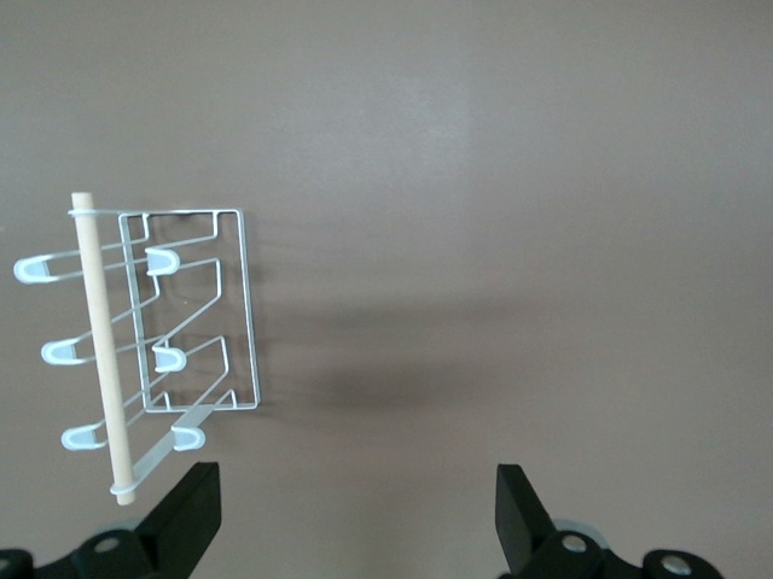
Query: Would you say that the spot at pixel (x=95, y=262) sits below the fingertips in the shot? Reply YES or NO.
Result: NO
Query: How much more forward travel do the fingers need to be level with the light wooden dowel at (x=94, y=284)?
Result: About 185 mm
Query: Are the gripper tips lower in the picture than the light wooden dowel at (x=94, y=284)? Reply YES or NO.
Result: YES
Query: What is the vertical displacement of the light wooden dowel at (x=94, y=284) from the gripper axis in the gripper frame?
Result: 54 mm up
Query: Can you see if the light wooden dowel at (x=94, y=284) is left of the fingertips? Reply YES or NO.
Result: YES
